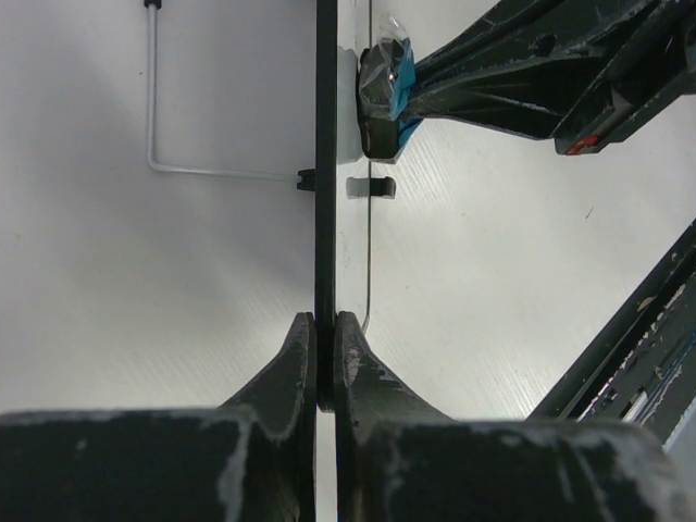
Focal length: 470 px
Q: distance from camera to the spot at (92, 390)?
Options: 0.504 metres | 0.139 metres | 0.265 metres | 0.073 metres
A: 0.265 metres
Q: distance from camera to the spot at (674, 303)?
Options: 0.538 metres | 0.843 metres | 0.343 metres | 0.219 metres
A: 0.538 metres
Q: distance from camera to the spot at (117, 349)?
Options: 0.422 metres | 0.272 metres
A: 0.272 metres
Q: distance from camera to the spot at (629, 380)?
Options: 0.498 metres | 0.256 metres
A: 0.498 metres
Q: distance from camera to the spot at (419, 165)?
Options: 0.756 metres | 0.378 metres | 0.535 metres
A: 0.378 metres
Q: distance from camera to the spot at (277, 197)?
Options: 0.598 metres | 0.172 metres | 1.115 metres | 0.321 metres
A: 0.321 metres
